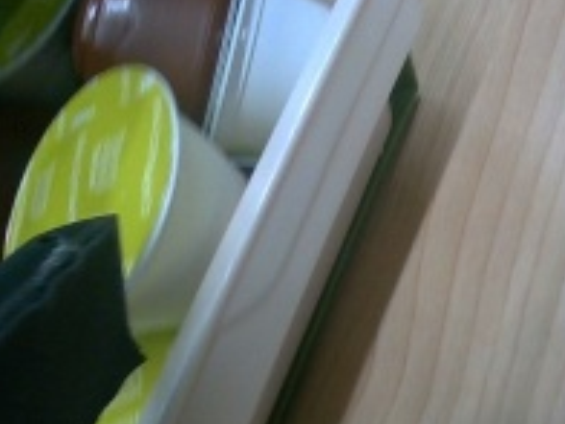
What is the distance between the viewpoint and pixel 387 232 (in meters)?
0.175

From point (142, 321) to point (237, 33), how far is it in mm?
65

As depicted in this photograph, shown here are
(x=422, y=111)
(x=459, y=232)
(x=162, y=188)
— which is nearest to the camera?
(x=162, y=188)

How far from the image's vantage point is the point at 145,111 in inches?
4.70

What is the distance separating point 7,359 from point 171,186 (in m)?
0.050

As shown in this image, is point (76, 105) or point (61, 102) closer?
point (76, 105)

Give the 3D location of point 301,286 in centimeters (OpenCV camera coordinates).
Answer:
(0.4, 1.5, 12.3)

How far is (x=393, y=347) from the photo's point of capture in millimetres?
155

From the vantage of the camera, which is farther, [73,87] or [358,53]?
[73,87]

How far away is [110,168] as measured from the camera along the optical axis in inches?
4.72

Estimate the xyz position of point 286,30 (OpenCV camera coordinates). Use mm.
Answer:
(1, -40, 139)

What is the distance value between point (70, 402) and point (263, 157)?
5.6cm

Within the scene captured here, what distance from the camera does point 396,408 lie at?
0.479 ft

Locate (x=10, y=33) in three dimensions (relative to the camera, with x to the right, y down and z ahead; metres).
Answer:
(-0.063, -0.042, 0.153)

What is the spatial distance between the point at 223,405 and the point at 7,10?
0.357 ft

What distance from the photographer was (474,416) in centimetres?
13.2

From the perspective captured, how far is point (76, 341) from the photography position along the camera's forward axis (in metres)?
0.079

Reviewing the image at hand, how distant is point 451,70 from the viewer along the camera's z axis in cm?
18.9

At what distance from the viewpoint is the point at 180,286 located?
118mm

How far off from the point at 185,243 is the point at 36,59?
0.067 m

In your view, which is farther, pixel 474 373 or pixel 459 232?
pixel 459 232

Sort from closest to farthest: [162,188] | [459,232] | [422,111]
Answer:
1. [162,188]
2. [459,232]
3. [422,111]

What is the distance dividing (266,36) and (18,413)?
95 mm
